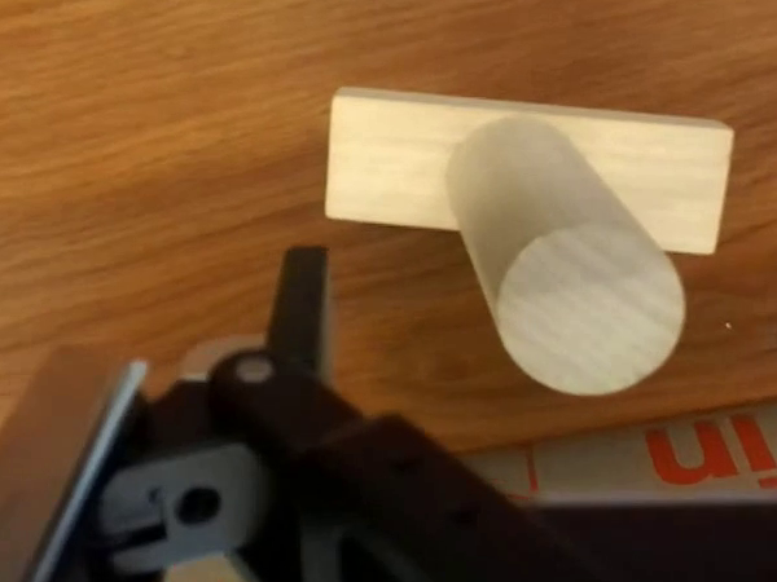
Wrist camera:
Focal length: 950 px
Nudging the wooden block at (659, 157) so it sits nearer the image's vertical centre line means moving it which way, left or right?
Left.
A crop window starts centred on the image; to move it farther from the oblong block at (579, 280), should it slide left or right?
Left.
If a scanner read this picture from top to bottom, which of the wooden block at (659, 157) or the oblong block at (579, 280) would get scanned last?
The oblong block.
